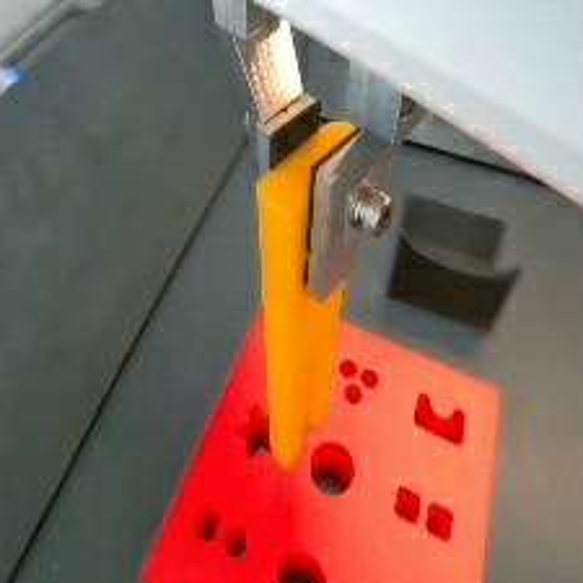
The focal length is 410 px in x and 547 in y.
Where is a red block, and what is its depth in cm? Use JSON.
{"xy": [371, 548], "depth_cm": 30.5}
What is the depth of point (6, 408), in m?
0.35
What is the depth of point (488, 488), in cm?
32.4
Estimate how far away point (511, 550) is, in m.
0.35
